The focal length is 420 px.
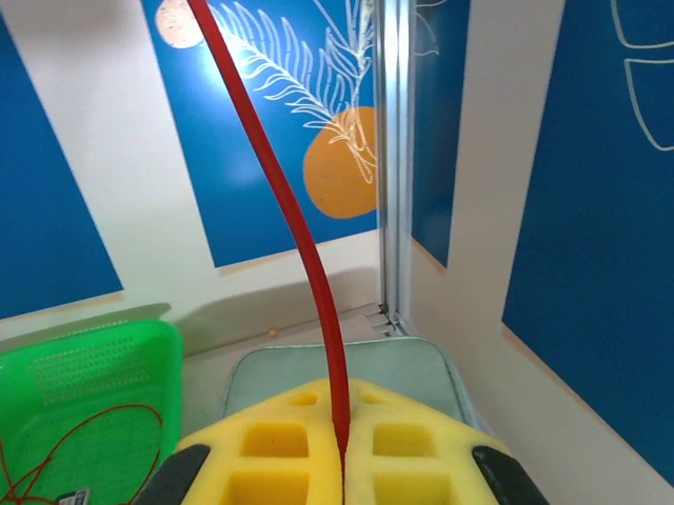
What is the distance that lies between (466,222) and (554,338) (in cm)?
15.8

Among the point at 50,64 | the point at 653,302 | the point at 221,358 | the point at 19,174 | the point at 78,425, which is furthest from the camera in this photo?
the point at 221,358

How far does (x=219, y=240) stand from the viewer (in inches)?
22.52

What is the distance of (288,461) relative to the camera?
61 millimetres

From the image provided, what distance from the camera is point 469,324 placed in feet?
1.710

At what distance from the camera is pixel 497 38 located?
36.2 cm

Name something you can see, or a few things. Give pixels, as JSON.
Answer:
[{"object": "red cable", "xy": [305, 258]}]

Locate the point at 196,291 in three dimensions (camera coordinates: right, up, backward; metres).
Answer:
(-0.201, -0.057, -0.600)

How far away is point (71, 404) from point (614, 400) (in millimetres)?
625

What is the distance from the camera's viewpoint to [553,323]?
37.7 cm

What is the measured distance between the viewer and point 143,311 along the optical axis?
0.587m

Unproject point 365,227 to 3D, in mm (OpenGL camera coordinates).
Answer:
(48, 38, -640)

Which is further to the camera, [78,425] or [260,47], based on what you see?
[78,425]

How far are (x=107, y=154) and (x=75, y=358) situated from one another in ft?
0.887

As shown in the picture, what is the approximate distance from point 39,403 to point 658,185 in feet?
2.289

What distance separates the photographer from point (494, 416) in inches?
20.09

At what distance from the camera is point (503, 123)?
380mm

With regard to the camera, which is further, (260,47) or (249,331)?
(249,331)
